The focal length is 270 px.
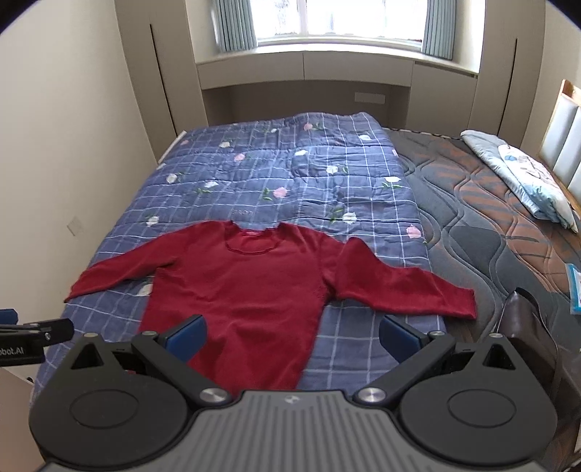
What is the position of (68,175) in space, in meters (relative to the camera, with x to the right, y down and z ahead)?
(-1.316, -0.454, 1.123)

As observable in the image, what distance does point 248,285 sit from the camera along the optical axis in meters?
0.59

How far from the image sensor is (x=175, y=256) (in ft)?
2.15

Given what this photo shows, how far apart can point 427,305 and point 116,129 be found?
6.745 feet

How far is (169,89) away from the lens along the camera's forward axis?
1.52 m

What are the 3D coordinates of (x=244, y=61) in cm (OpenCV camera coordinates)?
(-30.9, -121.0, 138.0)

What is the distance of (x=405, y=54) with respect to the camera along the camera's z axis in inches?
50.72

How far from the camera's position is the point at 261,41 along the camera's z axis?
1.67 metres

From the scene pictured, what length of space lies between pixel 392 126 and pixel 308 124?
1165 millimetres

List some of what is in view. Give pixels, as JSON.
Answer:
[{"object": "pillow", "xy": [527, 178]}, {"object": "dark bag", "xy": [527, 320]}]

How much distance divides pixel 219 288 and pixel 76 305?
45.0 centimetres

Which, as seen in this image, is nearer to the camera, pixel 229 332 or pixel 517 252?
pixel 229 332

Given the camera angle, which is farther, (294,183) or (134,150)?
(134,150)

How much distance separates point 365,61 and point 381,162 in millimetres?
961

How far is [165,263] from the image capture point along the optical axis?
63.6 cm

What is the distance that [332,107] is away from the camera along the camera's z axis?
2.03 meters

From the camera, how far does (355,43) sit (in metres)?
1.59
